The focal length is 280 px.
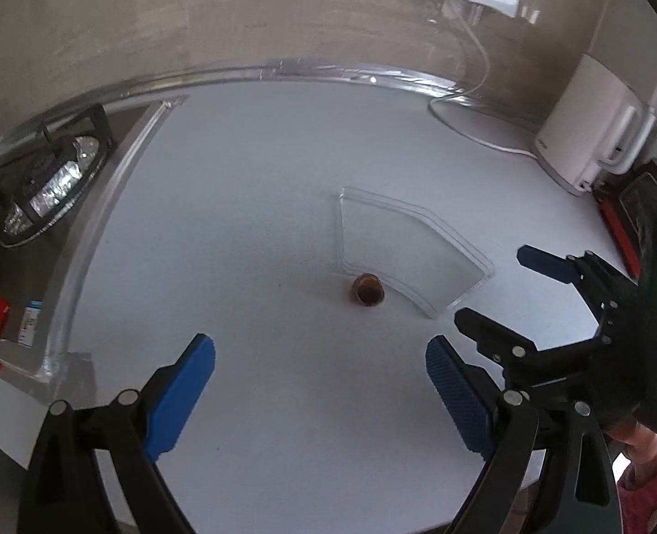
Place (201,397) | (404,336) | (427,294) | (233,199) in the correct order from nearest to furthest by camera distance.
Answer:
1. (201,397)
2. (404,336)
3. (427,294)
4. (233,199)

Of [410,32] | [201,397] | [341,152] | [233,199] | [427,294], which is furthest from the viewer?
[410,32]

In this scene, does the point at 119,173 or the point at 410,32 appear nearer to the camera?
the point at 119,173

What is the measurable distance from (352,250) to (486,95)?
0.499 meters

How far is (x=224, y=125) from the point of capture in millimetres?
310

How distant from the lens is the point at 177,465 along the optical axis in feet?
0.420

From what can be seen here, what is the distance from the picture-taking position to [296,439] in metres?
0.151

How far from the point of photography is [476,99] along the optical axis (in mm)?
438

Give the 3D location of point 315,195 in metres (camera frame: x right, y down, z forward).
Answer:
(-0.012, -0.067, 0.257)

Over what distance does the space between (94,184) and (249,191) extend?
0.654 feet

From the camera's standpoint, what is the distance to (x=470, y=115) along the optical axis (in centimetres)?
42.1

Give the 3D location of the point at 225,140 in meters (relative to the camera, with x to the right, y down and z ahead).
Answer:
(-0.120, -0.149, 0.292)

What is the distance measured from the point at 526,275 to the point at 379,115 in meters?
0.288

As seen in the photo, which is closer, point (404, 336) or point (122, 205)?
point (404, 336)

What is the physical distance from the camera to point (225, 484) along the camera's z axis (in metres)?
0.128

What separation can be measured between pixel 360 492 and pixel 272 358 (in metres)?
0.108

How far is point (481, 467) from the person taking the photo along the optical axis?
14.5 centimetres

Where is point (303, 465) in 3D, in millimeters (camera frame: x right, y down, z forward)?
(-15, 122, 142)

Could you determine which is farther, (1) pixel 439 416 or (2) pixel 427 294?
(2) pixel 427 294

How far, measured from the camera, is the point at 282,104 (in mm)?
348

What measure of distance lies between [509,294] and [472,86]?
443 millimetres

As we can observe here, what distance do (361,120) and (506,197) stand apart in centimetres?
21.8

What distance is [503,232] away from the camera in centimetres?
26.7
